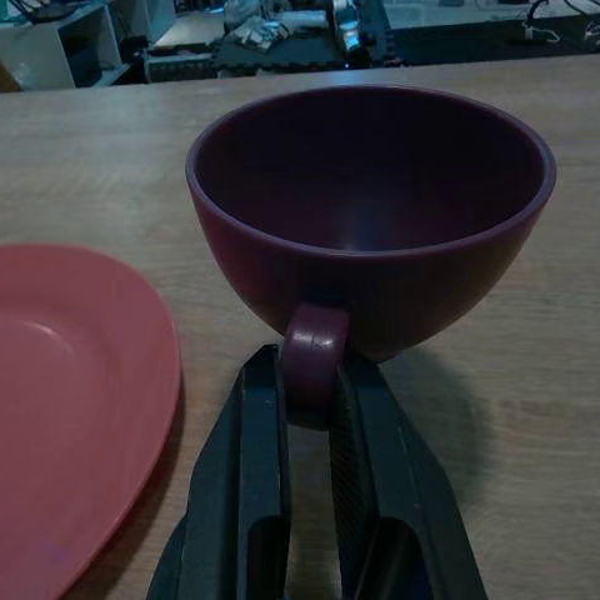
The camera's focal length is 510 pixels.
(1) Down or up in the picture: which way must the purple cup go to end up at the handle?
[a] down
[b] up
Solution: a
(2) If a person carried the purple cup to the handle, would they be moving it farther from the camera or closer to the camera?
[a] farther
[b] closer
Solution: b
